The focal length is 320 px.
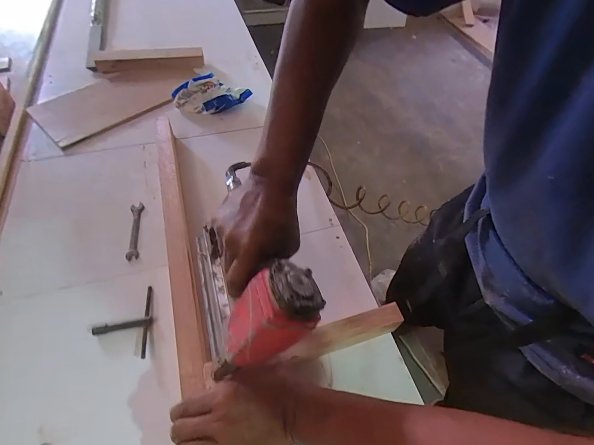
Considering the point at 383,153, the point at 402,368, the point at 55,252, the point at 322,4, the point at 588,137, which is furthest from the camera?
the point at 383,153

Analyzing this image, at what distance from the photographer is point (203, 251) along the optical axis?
45.3cm

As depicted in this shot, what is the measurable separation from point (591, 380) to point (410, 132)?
5.841 feet

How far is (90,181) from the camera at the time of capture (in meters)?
0.64

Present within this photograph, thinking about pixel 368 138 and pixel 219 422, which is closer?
pixel 219 422

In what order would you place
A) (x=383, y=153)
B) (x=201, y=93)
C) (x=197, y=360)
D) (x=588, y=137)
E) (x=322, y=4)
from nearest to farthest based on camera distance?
(x=588, y=137) → (x=322, y=4) → (x=197, y=360) → (x=201, y=93) → (x=383, y=153)

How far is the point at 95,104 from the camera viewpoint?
736mm

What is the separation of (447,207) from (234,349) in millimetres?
480

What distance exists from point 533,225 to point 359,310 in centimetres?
25.8

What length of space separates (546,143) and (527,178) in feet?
0.12

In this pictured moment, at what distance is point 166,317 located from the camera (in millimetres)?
444

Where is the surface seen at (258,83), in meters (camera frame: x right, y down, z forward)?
(-0.110, -0.397, 0.902)

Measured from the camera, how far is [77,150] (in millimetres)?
653

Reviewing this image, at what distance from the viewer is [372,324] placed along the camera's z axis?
413 millimetres

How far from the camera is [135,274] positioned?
50.0cm

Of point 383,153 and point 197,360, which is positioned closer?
point 197,360

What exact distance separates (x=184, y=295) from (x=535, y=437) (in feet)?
1.24

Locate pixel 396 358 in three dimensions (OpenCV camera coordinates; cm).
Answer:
(13.8, 18.8, 43.6)

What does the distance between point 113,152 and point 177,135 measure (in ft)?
0.43

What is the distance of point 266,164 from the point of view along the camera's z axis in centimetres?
34.5

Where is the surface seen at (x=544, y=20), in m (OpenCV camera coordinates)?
(0.161, -0.131, 0.205)

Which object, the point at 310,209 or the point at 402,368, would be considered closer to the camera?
the point at 402,368

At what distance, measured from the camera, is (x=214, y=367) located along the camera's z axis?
341 millimetres
